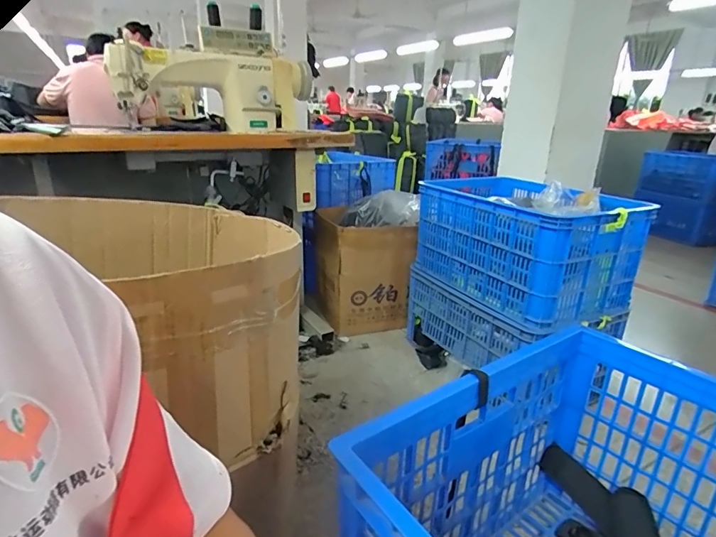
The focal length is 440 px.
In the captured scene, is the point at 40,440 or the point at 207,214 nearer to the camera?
the point at 40,440

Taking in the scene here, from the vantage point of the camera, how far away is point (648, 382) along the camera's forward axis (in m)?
0.79

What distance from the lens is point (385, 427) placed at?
60.4cm

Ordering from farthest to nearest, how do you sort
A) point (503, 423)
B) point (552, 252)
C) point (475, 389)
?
point (552, 252) → point (503, 423) → point (475, 389)

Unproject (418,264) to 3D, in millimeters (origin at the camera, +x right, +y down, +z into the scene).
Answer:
(208, -14, 1508)

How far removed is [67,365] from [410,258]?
1436mm

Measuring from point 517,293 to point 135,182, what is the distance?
1.21 m

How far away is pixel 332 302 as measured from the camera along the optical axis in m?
1.63

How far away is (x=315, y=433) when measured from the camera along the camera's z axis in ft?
3.76

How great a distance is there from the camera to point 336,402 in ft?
4.19

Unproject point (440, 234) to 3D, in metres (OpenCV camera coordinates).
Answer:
(0.262, -0.109, 1.380)

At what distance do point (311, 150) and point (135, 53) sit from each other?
0.51 metres

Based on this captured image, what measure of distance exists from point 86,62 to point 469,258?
84.18 inches

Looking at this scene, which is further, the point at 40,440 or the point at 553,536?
the point at 553,536

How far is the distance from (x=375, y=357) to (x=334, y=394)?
25.5 centimetres

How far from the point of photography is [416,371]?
142.3cm

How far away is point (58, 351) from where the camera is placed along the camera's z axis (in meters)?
0.18

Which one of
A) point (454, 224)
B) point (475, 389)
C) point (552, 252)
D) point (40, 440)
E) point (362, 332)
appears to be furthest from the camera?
point (362, 332)

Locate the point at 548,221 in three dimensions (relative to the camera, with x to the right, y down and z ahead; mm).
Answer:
(443, -110, 1015)

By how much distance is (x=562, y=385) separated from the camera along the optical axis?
897 millimetres

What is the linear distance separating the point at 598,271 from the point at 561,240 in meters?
0.18

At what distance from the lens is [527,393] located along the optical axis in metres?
0.80

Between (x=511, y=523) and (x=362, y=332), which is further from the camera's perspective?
(x=362, y=332)
